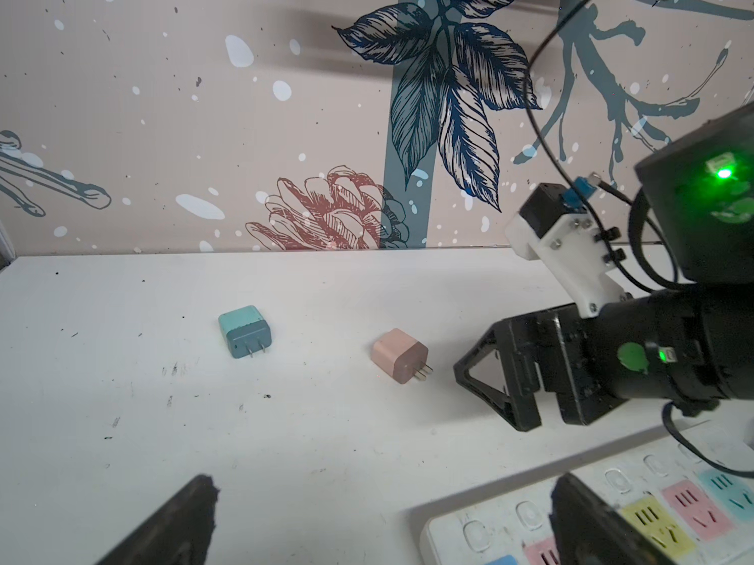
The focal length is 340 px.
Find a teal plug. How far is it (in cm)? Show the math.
Position in the image: (247, 333)
Edge pixels: (238, 309), (253, 352)
Span in the image = sqrt((253 - 238)**2 + (352 - 309)**2) = 46 px
Physical span ~ 4.7 cm
Distance from the camera = focal length * physical span / span in the image = 340 * 4.7 / 46 = 34.7 cm
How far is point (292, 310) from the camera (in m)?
0.423
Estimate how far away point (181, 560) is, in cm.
8.0
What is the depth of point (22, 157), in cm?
43.0
